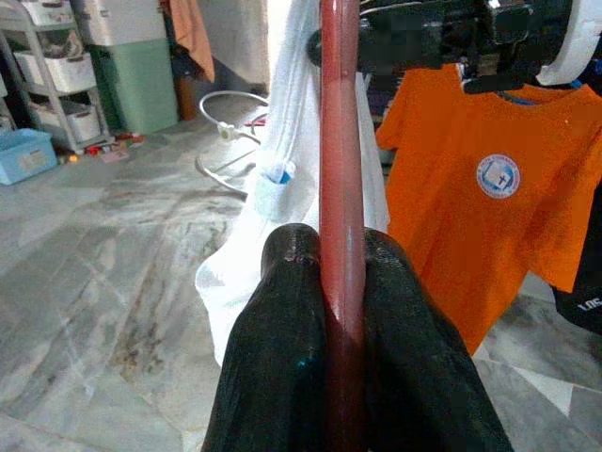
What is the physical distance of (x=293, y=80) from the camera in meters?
0.168

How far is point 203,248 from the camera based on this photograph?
54.47 inches

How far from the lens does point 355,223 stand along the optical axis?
75 millimetres

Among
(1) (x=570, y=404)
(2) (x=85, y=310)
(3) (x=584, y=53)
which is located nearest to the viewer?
(3) (x=584, y=53)

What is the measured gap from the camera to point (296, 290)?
65mm

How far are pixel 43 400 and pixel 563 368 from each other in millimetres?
1307

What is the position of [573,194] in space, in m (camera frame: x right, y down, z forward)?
(0.376, -0.040, 0.533)

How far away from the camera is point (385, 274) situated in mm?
71

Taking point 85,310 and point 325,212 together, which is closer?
point 325,212

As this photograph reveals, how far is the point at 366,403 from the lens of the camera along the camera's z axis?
63 millimetres

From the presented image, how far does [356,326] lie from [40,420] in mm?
1074

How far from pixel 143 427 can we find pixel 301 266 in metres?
0.959

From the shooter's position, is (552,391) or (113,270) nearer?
(552,391)

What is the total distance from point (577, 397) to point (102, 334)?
4.075ft

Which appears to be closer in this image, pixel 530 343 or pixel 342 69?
pixel 342 69

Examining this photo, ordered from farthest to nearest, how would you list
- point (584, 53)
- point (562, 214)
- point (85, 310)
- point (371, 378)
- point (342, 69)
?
point (85, 310), point (562, 214), point (584, 53), point (342, 69), point (371, 378)

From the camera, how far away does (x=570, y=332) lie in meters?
1.121

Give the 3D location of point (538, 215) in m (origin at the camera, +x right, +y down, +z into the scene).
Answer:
(0.357, -0.012, 0.582)

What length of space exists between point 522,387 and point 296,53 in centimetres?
109.3

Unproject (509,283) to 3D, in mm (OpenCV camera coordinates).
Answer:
(353, 104, 657)

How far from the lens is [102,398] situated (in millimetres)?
894

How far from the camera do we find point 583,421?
0.900 m
